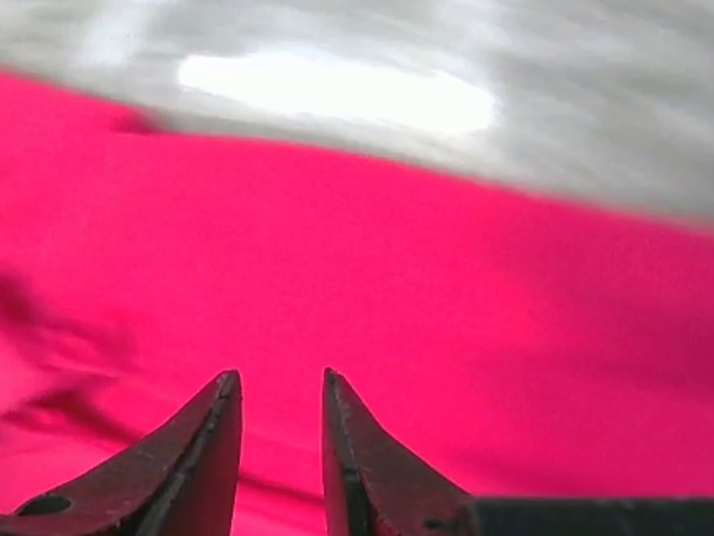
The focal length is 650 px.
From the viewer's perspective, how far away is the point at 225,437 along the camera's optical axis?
0.408 ft

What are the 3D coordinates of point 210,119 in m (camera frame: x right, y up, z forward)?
(-0.055, 0.055, 0.242)

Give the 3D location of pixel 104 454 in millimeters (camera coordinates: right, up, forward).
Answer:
(-107, -79, 264)

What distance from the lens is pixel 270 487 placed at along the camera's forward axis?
24.8cm

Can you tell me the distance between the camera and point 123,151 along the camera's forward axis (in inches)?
9.82

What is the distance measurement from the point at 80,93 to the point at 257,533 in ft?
0.63

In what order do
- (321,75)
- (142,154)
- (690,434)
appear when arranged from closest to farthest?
(690,434) → (321,75) → (142,154)

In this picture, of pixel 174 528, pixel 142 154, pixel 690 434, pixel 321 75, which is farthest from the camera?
pixel 142 154

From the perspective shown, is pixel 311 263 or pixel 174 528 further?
pixel 311 263

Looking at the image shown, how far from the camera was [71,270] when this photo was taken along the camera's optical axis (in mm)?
263

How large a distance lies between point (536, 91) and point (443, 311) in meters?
0.07

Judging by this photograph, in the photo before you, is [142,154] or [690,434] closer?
[690,434]

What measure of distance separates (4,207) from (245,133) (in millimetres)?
118

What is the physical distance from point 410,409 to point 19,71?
213 millimetres

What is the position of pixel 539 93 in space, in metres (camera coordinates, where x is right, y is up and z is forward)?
(0.055, 0.053, 0.205)

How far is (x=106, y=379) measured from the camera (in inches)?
9.90

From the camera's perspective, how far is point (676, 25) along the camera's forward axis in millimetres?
191

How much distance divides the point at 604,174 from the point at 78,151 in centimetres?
19.5

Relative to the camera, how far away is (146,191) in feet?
0.81

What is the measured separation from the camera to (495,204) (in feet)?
0.69

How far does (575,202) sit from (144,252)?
0.16 m

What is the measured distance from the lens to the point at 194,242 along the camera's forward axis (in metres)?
0.24

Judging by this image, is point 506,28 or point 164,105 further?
point 164,105
